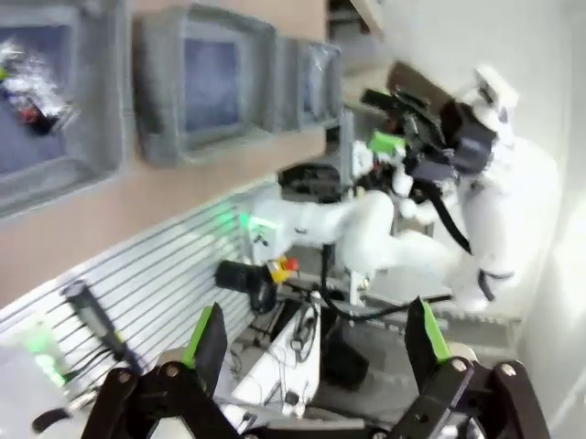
From this vantage point, how far off is the surface at x=148, y=151? Tell me briefly.
I'd estimate 41.9 cm.
From this vantage point, how far off is the surface at x=368, y=176? Tell me briefly.
I'd estimate 204.3 cm.
From this vantage point, how far off is the surface at x=245, y=305? Tell me briefly.
I'd estimate 102.6 cm.
From this vantage point, how far off is the surface at x=95, y=215? Tell me briefly.
I'd estimate 37.1 cm.
From this vantage point, how far off is the surface at x=560, y=203? Tell me briefly.
I'd estimate 259.3 cm.
From this vantage point, how far off is the surface at x=419, y=58? Tell me briefly.
I'd estimate 286.0 cm.
Distance of the surface at x=512, y=219 from camera < 80 cm? True or false?
true
Estimate, in the real 3D scene, the distance from the surface at x=245, y=305 to the surface at x=148, y=151. Tell me briefly.
Estimated: 70.7 cm.
